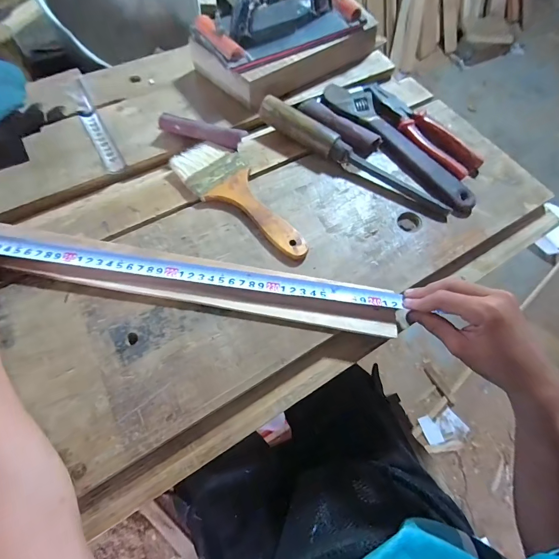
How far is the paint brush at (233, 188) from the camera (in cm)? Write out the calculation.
Edge pixels: (170, 159), (307, 247)
Real size across the line of sight ≈ 18.1 cm
Apparent size = √((307 - 170)² + (247 - 159)²) = 163 px
Focal length ≈ 320 px
Depth = focal length × real size / apparent size = 320 × 18.1 / 163 = 35.5 cm
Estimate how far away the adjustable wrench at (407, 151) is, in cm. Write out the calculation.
Edge pixels: (332, 84), (473, 207)
Real size across the line of sight ≈ 23.6 cm
Apparent size = √((473 - 332)² + (207 - 84)²) = 187 px
Depth = focal length × real size / apparent size = 320 × 23.6 / 187 = 40.4 cm
